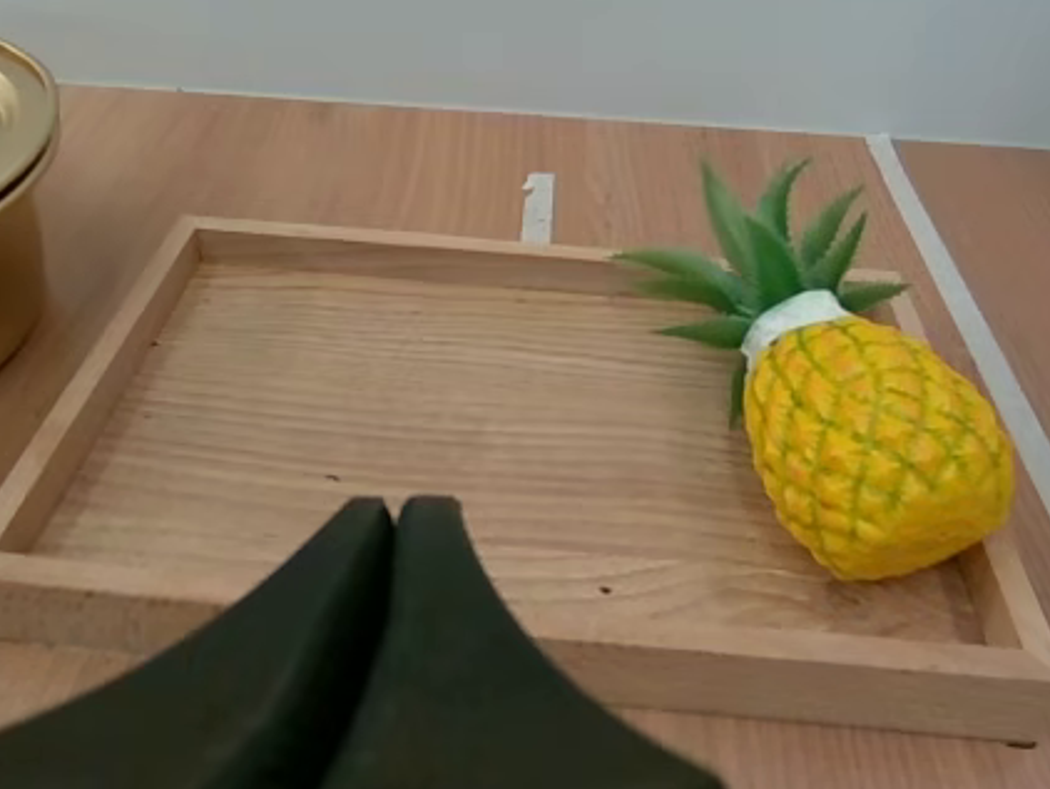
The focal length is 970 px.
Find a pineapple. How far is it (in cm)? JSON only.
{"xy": [882, 451], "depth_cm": 22.2}
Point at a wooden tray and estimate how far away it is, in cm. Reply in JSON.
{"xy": [284, 372], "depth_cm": 31.0}
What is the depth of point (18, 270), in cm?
30.7
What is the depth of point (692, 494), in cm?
27.6
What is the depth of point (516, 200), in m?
0.417
